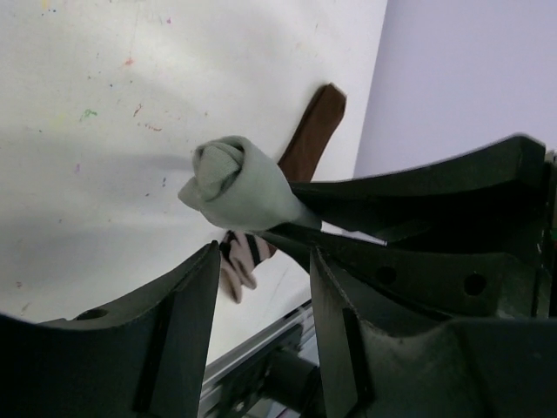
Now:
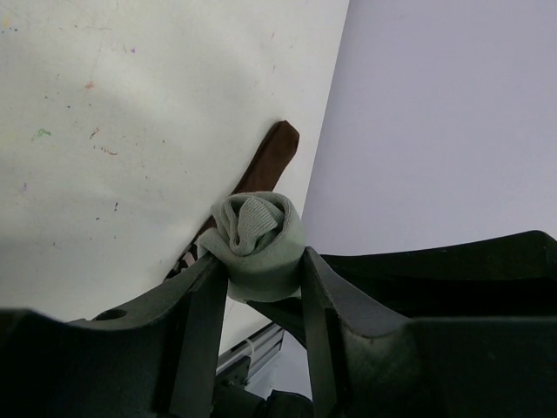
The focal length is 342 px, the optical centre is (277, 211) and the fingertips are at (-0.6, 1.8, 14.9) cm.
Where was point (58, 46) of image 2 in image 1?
[96, 24]
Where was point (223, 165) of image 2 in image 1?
[267, 135]
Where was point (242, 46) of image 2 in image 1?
[281, 5]
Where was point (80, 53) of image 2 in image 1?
[117, 29]
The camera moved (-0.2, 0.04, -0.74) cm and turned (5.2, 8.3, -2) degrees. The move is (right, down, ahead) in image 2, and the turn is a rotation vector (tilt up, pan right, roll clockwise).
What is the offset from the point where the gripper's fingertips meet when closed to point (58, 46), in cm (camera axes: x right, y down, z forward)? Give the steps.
In image 1: (96, 24)
Lens distortion: small
Without the rotation = (96, 24) rotated by (-5.2, -8.3, 2) degrees = (44, 41)
Parallax in x = 44 − 58 = -14 px
Pixels from centre = 44 − 277 = -233 px
Depth = (focal length × move right − pixels from centre × move ahead) ÷ parallax = (342 × (-0.2) − (-233) × (-0.74)) ÷ (-14) = (-68.4 − 172.42) ÷ (-14) = -240.82 ÷ (-14) = 17.2 cm
Right of the camera ≈ -11.2 cm
Down from the camera ≈ -8.4 cm
Offset = (right, down, depth) − fingertips = (-11.2, -8.4, 17.2) − (-0.6, 1.8, 14.9) = (-10.6, -10.2, 2.3) cm
Would closing now pinch that exact spot? no
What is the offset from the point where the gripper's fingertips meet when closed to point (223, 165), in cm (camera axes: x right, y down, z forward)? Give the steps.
In image 1: (267, 135)
Lens distortion: small
Without the rotation = (267, 135) rotated by (-5.2, -8.3, 2) degrees = (220, 165)
Parallax in x = 220 − 223 = -3 px, too small to triangulate
Depth ≈ 35.4 cm
Right of the camera = (x − centre x) × depth ÷ focal length = (223 − 277) × 35.4 ÷ 342 = -5.6 cm
Down from the camera = (y − centre y) × depth ÷ focal length = (165 − 211) × 35.4 ÷ 342 = -4.8 cm
Offset = (right, down, depth) − fingertips = (-5.6, -4.8, 35.4) − (-0.6, 1.8, 14.9) = (-5.0, -6.6, 20.5) cm
Would closing now pinch that exact spot? no
